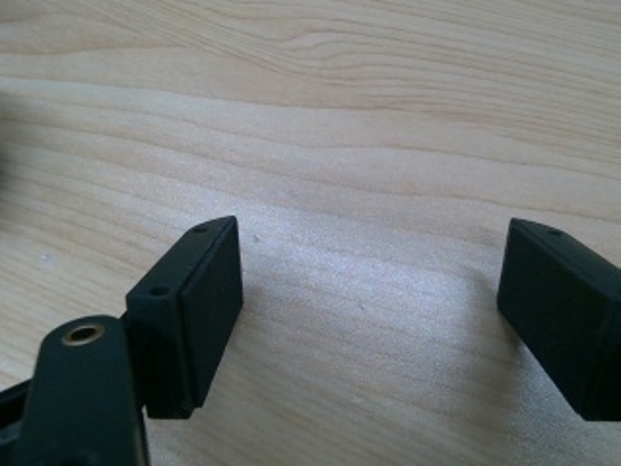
Give the depth of the spot at pixel (x=84, y=47) relative to the camera.
~0.16 meters
Is the spot at pixel (x=167, y=317) further back in the scene than the spot at pixel (x=431, y=377)?
No
The spot at pixel (x=592, y=195) and the spot at pixel (x=245, y=99): which of them is farther from the lens?
The spot at pixel (x=245, y=99)
More than 0.09 meters between the camera and the spot at pixel (x=123, y=185)?
Yes
Depth reading at the spot at pixel (x=49, y=249)?
~0.12 meters
